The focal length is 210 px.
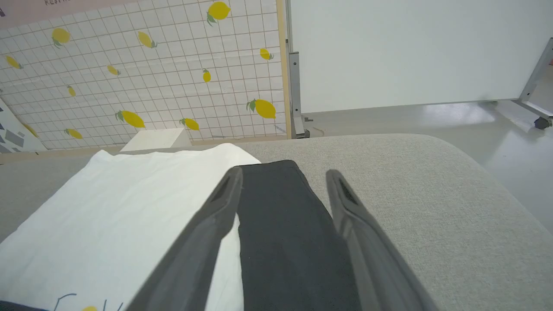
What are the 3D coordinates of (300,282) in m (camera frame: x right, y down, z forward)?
(0.024, 0.123, 0.201)

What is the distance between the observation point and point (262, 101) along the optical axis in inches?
33.93

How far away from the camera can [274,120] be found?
0.913 metres

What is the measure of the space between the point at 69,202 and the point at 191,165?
0.188m

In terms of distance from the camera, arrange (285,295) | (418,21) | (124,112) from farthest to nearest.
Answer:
1. (124,112)
2. (418,21)
3. (285,295)

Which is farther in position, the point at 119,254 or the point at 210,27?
the point at 210,27

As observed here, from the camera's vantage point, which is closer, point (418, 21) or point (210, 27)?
point (210, 27)

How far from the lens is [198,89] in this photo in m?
0.841

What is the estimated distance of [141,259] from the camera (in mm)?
227

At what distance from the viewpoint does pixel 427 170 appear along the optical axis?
32.0 centimetres

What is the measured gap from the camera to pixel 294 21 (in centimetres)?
82.0

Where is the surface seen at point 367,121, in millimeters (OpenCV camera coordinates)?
(480, -174, 1098)

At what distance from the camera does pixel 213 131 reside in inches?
37.86

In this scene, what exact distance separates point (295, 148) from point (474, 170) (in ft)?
0.936

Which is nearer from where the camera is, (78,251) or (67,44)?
(78,251)

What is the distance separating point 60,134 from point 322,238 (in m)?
1.362

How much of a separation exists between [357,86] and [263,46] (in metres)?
0.492

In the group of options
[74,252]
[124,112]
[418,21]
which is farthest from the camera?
[124,112]

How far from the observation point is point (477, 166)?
33.0 centimetres

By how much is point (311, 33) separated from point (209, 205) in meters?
0.929

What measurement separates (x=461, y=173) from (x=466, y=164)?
3.2cm

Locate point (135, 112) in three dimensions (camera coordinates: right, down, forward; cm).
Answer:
(-61.0, -18.4, 91.4)

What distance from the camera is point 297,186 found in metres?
0.299
